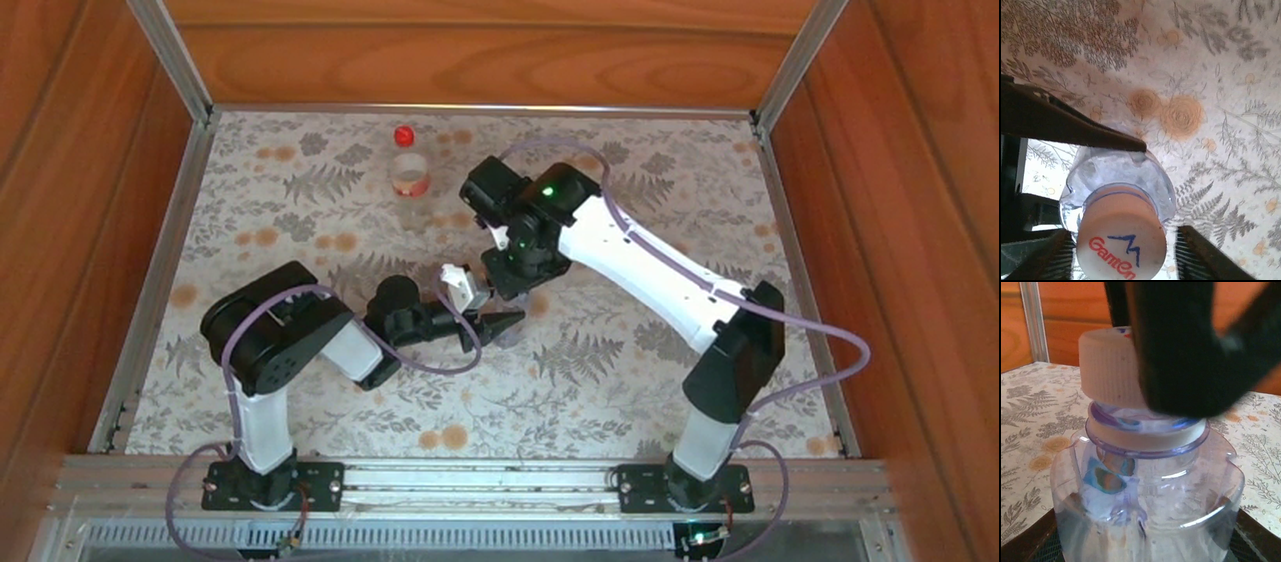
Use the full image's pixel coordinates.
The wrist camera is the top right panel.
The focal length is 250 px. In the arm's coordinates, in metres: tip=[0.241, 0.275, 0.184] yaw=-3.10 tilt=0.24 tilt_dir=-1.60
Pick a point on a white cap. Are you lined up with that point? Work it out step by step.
White cap: pixel (1120, 249)
Spot straight below the gripper: (1125, 239)
Offset right in the image ≈ -0.002 m
Offset up in the image ≈ 0.004 m
Image right, in the arm's axes = (cos(yaw), sin(yaw)) = (cos(-3.10), sin(-3.10)) = (-0.999, -0.042)
Image up, in the arm's axes = (-sin(yaw), cos(yaw)) = (0.042, -0.999)
Move = offset right × image right + offset up × image up = -0.002 × (-0.999, -0.042) + 0.004 × (0.042, -0.999) = (0.002, -0.004) m
Goal = tip + move = (0.241, 0.275) + (0.002, -0.004) = (0.243, 0.271) m
Length of the move = √(0.002² + (-0.004)²) = 0.004 m
Lined up (within 0.02 m)? 0.004 < 0.02, so yes
